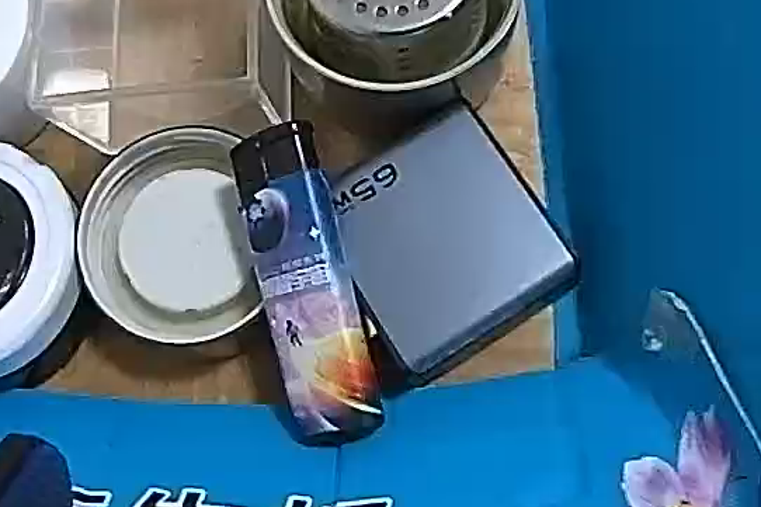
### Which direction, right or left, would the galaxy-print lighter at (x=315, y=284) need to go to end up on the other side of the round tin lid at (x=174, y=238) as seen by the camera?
Left.

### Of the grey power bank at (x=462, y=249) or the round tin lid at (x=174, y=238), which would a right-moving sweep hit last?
The grey power bank.

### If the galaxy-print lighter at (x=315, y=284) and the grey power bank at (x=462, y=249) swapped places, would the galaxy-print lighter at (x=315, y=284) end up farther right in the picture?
Yes.

